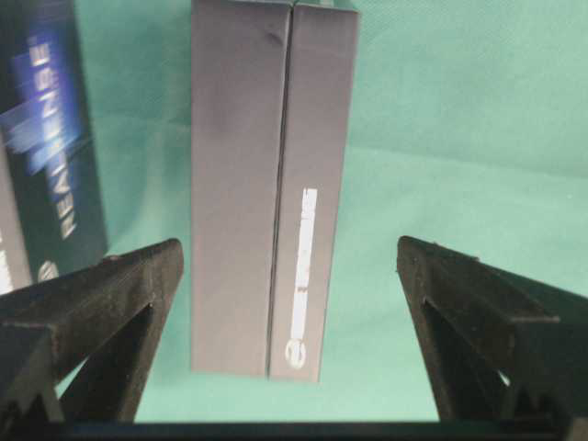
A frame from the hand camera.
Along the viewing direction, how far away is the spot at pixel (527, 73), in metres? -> roughly 0.276 m
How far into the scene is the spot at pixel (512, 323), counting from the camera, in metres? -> roughly 0.093 m
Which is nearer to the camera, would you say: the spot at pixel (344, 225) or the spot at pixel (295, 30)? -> the spot at pixel (295, 30)
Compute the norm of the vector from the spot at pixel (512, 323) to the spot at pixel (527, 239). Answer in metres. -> roughly 0.233 m
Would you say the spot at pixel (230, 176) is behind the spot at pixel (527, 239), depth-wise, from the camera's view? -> no
